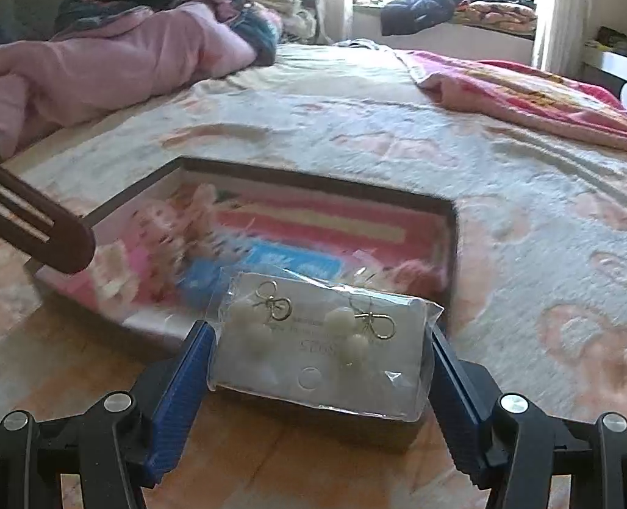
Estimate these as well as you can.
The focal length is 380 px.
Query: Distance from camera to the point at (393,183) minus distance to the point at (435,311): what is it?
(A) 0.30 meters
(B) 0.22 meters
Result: (A) 0.30 meters
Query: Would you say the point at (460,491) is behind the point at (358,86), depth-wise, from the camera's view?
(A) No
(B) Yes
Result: (A) No
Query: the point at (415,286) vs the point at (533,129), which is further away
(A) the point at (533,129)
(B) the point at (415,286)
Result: (A) the point at (533,129)
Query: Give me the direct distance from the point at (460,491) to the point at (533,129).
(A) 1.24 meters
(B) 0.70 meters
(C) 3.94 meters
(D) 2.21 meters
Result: (B) 0.70 meters
